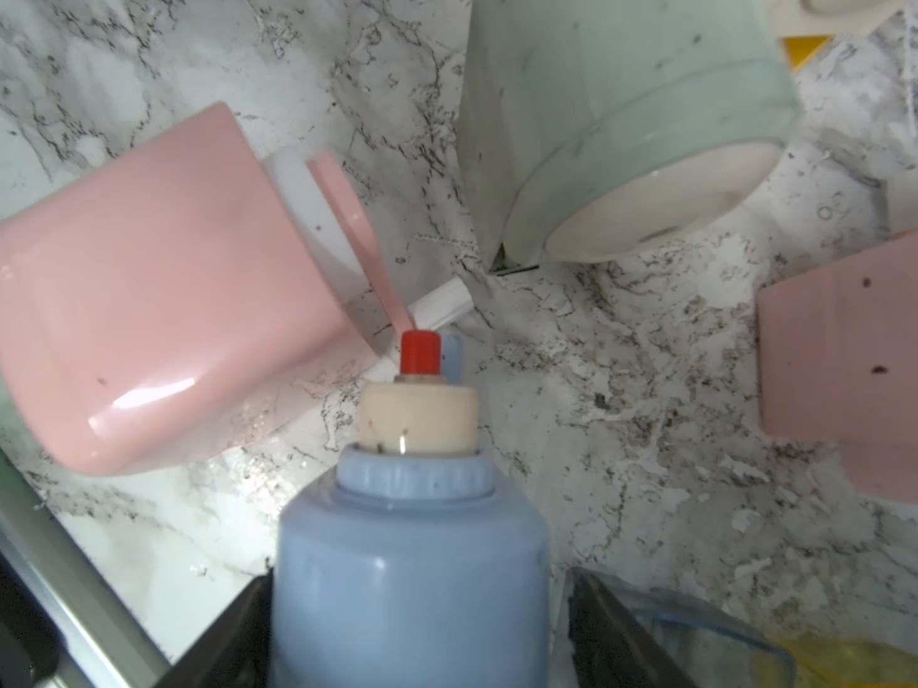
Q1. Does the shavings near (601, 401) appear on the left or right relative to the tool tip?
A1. right

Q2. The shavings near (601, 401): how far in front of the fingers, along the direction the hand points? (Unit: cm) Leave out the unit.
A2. 7.1

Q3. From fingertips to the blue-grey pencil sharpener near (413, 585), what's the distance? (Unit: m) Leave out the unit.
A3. 0.037

